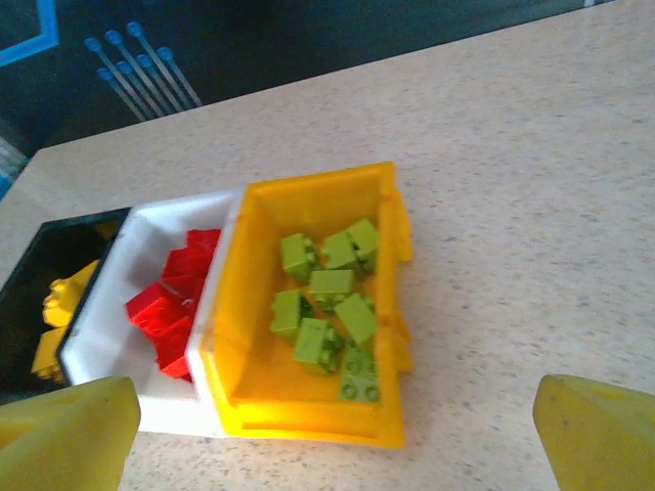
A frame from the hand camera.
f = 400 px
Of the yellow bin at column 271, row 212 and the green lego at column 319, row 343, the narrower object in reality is the green lego.
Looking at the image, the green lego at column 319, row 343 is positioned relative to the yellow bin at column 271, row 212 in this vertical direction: down.
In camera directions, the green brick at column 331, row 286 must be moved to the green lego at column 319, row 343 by 8mm left, 36mm down and 22mm back.
